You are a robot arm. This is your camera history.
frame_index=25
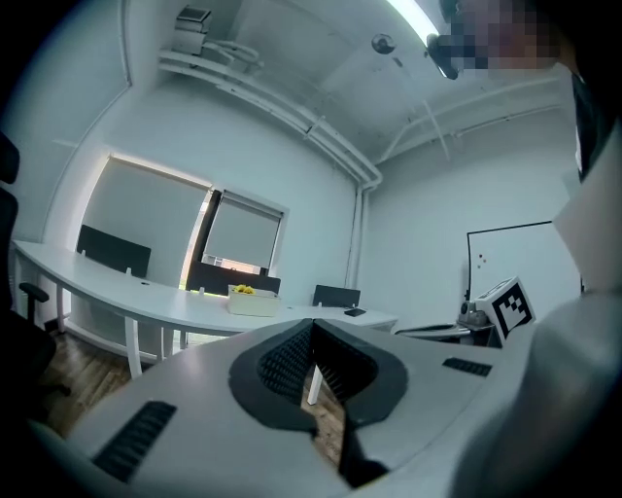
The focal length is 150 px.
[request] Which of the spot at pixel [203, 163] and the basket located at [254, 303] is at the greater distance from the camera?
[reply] the spot at pixel [203, 163]
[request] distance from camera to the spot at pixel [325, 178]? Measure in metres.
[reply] approx. 2.0 meters
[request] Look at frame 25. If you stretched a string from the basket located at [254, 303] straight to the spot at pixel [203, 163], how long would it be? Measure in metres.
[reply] approx. 1.3 meters
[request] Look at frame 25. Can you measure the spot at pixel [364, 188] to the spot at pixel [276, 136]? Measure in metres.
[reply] approx. 1.6 meters
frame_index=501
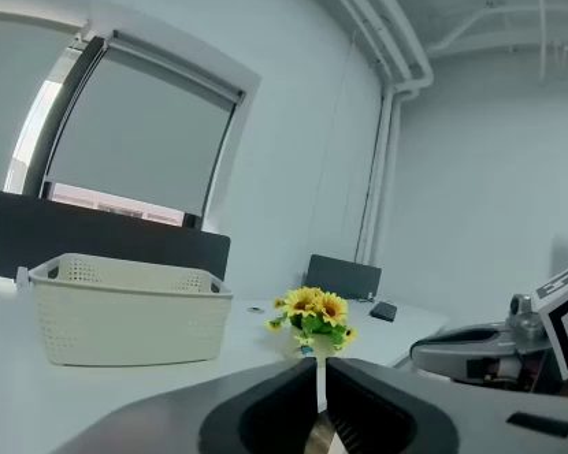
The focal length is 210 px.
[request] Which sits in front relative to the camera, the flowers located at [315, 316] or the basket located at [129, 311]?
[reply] the basket
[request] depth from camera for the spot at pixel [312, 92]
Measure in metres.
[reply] approx. 1.1 meters
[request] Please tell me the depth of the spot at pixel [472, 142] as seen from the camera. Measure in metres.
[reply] approx. 1.2 meters
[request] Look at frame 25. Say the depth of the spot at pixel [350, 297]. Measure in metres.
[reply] approx. 1.9 meters
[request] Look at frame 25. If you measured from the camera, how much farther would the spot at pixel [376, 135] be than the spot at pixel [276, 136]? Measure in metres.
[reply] approx. 0.5 meters
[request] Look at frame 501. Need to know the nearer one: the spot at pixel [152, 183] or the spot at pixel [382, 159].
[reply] the spot at pixel [152, 183]
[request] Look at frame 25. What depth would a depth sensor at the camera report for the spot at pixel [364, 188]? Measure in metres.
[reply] approx. 2.3 meters
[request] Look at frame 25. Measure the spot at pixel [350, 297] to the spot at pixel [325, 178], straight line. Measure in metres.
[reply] approx. 1.7 meters
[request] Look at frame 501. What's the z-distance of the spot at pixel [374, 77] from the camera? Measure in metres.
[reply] approx. 1.6 meters
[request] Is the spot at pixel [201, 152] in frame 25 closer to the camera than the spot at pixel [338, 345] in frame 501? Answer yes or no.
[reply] no
